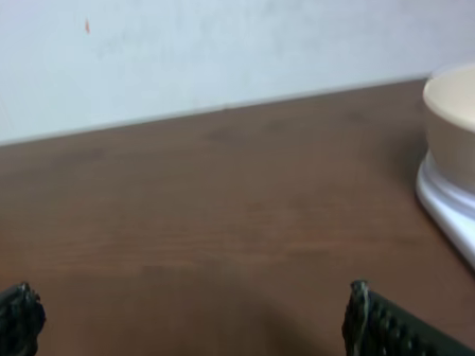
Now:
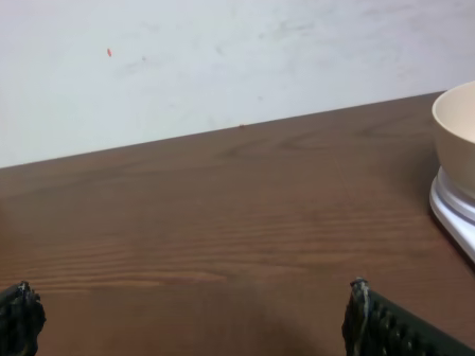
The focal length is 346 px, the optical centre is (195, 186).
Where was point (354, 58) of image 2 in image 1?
[342, 40]
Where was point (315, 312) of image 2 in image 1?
[301, 300]
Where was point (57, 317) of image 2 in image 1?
hidden
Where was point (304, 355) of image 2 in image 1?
[290, 345]
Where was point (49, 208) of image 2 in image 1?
[24, 192]
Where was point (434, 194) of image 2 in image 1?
[420, 180]
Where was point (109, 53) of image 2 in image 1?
[87, 29]
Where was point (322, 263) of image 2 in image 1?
[308, 250]
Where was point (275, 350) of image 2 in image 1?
[260, 340]
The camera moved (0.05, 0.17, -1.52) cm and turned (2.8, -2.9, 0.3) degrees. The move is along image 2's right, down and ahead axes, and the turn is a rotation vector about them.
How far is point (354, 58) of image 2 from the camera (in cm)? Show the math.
Match in image 1: (342, 40)
Lens distortion: small
Corrected for the turn = (342, 40) rotated by (-2.8, 2.9, -0.3) degrees = (359, 56)
Parallax in x = 359 - 354 = 5 px, too small to triangulate
Depth ≈ 54.0 cm
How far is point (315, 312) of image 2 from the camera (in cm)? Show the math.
Match in image 1: (301, 300)
Lens distortion: small
Corrected for the turn = (301, 300) rotated by (-2.8, 2.9, -0.3) degrees = (323, 321)
Parallax in y = 321 - 312 = 9 px, too small to triangulate
Depth ≈ 27.4 cm
